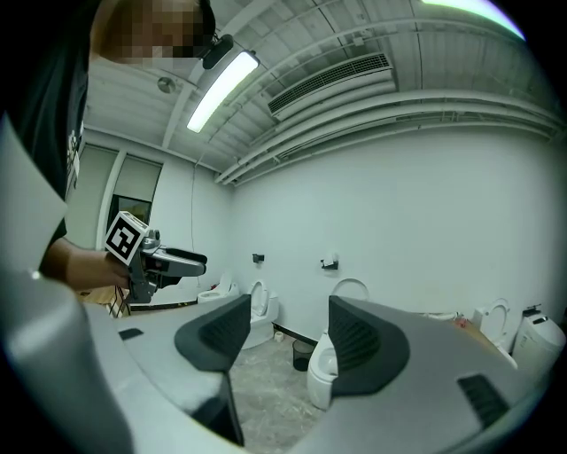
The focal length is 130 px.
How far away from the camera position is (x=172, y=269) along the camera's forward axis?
18.1 centimetres

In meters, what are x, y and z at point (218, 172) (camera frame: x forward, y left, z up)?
(2.577, 1.439, 1.256)

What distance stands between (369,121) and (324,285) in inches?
74.00

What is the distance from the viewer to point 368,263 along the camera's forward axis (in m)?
1.188

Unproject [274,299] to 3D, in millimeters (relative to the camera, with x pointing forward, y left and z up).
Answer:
(1571, 139, -858)

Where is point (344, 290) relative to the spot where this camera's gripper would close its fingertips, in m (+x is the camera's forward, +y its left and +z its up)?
(1.013, -0.550, -0.496)

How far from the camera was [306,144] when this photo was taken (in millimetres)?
1677

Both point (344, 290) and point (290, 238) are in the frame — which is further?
point (290, 238)

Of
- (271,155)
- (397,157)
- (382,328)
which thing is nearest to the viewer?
(382,328)

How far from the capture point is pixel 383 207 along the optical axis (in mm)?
1163

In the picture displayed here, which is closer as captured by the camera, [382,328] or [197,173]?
[382,328]

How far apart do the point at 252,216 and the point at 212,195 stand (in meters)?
1.081

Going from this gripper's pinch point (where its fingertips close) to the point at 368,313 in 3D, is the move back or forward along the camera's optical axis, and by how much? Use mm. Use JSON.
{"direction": "back", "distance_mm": 49}

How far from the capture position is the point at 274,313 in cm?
155.1

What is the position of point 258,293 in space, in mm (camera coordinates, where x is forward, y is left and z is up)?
(1620, 348, -803)

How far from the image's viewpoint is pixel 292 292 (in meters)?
1.683

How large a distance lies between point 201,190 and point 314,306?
9.320 feet

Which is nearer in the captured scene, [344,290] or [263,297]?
[344,290]

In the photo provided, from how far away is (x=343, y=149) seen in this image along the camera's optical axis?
4.867 ft

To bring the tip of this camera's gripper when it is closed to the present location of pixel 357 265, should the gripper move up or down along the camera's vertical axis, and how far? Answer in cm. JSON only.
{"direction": "down", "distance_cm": 30.3}

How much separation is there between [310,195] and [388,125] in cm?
133.2

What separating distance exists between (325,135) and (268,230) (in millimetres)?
1571

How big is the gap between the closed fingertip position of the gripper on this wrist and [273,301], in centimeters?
167.3

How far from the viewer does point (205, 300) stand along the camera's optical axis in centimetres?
165.4

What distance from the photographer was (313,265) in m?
1.560

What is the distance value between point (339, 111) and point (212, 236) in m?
2.868

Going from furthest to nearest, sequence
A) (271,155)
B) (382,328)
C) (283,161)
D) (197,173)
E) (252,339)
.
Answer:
(197,173) > (283,161) > (271,155) > (252,339) > (382,328)
